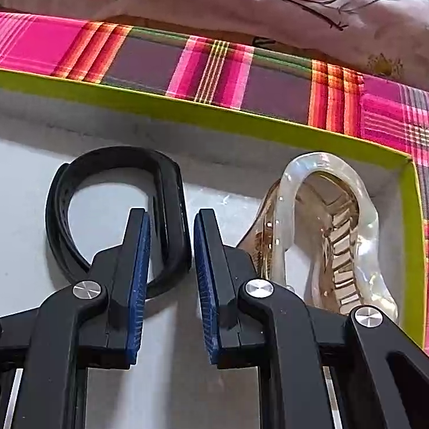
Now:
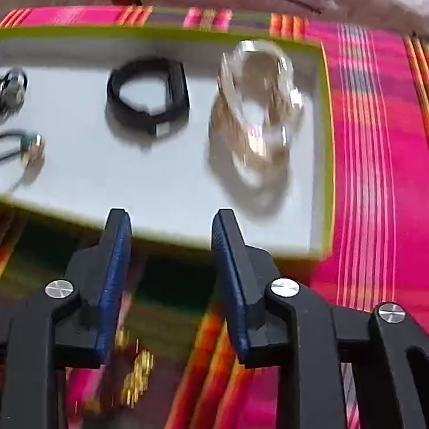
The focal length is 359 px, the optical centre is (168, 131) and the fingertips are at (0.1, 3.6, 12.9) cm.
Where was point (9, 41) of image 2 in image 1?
out of view
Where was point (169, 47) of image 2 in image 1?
[156, 125]
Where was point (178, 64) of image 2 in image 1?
[171, 166]
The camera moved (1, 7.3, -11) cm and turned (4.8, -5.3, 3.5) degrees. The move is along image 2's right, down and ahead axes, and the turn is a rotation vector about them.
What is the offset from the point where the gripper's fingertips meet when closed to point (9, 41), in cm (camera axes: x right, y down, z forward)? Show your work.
Match in image 1: out of view, so can't triangulate
Depth by eye ≈ 29.8 cm
Right of the camera ≈ -14.5 cm
Down from the camera ≈ -8.2 cm
Offset = (right, down, depth) - fingertips = (-14.5, -8.2, 29.8) - (0.1, 3.6, 12.9) = (-14.6, -11.8, 16.9) cm
Would the fingertips close on that exact spot? no
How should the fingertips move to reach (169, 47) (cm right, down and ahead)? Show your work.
Match in image 1: (156, 125)
Lens distortion: small
With the camera's turn undone = (156, 125) rotated by (-4.8, 5.3, -3.5) degrees = (190, 155)
Disparity in y = 155 - 47 = 108 px
Pixels from centre = 155 - 131 = 24 px
Depth = (focal length · move down - pixels from centre · move ahead) / disparity = (359 · 7.3 - 24 · (-11)) / 108 = (2620.7 - (-264)) / 108 = 2884.7 / 108 = 26.7 cm
Right of the camera = (x - centre x) · depth / focal length = (169 - 168) · 26.7 / 359 = 0.1 cm
Down from the camera = (y - centre y) · depth / focal length = (47 - 131) · 26.7 / 359 = -6.2 cm
Offset = (right, down, depth) - fingertips = (0.1, -6.2, 26.7) - (0.1, 3.6, 12.9) = (0.0, -9.8, 13.8) cm
Would the fingertips close on that exact spot? no
